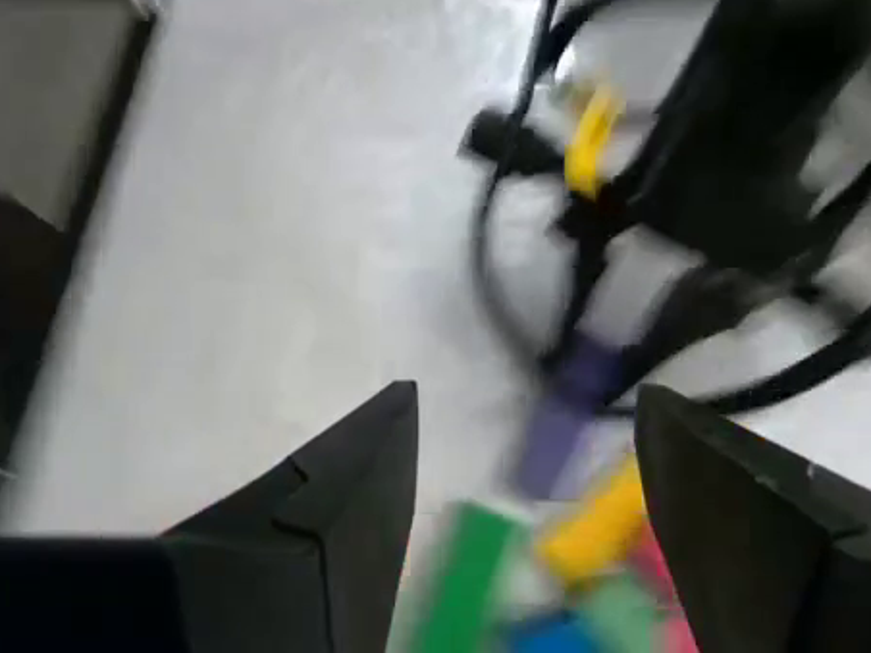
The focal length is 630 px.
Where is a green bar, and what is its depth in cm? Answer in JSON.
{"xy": [465, 569], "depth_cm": 25.7}
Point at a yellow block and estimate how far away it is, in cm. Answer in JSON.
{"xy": [590, 540], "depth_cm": 26.3}
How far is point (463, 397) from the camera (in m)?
0.30
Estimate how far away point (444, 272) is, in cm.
33.2
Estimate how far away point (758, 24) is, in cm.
20.7
